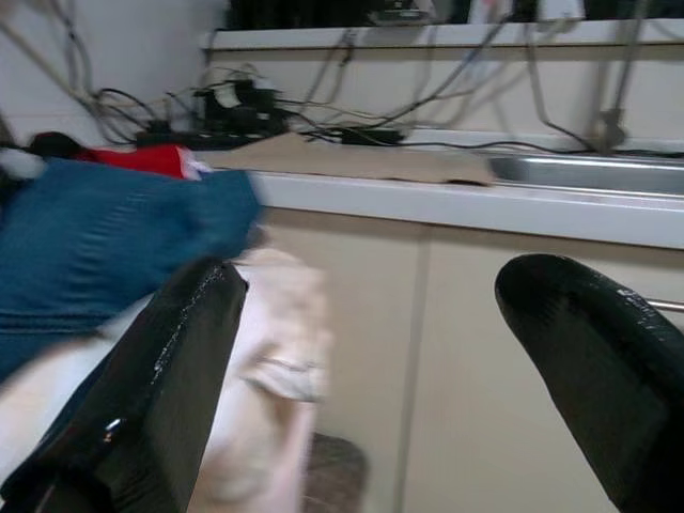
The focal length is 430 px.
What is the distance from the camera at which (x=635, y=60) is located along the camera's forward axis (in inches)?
29.96

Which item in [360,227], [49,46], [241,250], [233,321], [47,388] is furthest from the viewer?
[49,46]

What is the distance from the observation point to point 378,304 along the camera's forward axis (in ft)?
1.743

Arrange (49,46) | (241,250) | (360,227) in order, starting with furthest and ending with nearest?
(49,46) > (360,227) > (241,250)

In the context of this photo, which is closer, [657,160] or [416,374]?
[416,374]

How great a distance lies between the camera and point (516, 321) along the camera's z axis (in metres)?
0.098

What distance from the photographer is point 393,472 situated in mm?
610

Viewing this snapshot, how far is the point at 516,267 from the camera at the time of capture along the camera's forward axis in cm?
9.6

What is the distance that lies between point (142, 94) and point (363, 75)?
0.447 m

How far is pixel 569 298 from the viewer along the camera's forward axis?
0.077m

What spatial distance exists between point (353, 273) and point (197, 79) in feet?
2.236

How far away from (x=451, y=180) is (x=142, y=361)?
1.541 feet

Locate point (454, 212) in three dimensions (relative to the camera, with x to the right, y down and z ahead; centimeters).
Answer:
(12.2, -4.4, 46.2)

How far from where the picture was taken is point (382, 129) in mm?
922

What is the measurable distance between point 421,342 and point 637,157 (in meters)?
0.548

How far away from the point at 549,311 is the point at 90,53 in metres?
0.866

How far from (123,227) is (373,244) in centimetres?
31.0

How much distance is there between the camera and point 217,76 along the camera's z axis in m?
0.994

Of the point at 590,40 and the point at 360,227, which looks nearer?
the point at 360,227

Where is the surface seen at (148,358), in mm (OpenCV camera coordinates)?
(-28, 15, 62)

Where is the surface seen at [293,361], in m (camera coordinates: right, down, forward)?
(-0.031, 0.070, 0.279)

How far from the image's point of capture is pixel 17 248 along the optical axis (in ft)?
0.731
